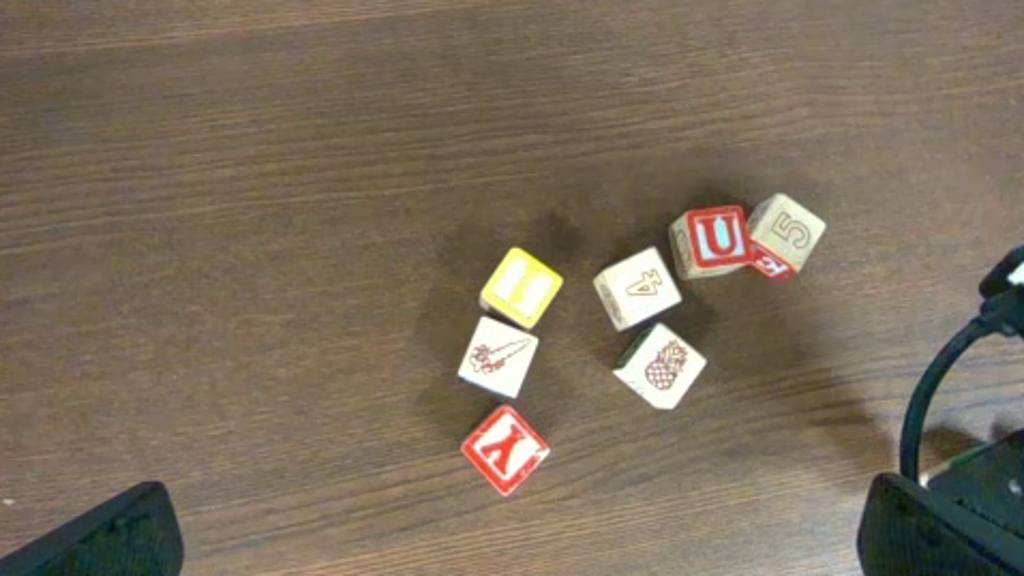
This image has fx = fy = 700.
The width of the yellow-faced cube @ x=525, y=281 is 30 millimeters.
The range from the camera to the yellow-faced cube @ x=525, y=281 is 338 millimeters.
